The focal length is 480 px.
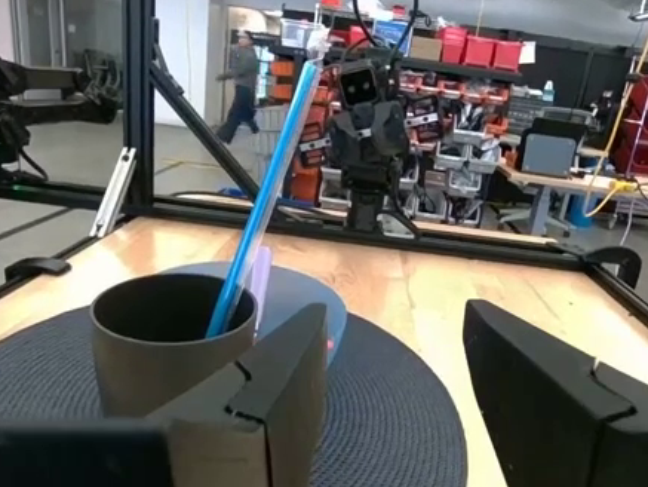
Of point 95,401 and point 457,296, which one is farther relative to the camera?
point 457,296

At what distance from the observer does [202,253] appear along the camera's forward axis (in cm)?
65.5

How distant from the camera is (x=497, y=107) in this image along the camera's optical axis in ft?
7.030

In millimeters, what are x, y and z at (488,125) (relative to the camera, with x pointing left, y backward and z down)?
(-761, -2166, -545)

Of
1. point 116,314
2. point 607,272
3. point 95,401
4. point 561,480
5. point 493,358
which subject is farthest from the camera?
point 607,272

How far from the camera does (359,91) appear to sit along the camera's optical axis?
578 mm

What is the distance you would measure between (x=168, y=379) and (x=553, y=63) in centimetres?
462.4

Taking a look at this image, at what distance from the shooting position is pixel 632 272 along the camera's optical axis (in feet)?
2.410

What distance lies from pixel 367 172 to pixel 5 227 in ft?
9.744

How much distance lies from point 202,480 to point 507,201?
4.039m

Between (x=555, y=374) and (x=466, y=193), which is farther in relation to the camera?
(x=466, y=193)

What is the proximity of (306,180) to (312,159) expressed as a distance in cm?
205.4

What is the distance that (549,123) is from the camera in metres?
2.142

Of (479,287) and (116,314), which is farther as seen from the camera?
(479,287)

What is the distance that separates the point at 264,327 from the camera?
43.0 cm

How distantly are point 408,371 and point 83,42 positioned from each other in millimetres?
5464

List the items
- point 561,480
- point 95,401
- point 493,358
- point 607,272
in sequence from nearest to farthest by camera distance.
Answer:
point 561,480 → point 493,358 → point 95,401 → point 607,272

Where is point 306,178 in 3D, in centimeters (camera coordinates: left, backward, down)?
(9.5, -264.5, -35.6)

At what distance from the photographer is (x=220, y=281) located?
27.0 cm

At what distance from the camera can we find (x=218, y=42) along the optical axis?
4.949 meters

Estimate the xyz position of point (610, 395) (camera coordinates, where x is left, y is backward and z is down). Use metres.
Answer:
(-0.038, -0.061, 0.020)

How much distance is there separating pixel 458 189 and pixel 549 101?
2129 mm

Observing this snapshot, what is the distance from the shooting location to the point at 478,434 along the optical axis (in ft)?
1.172
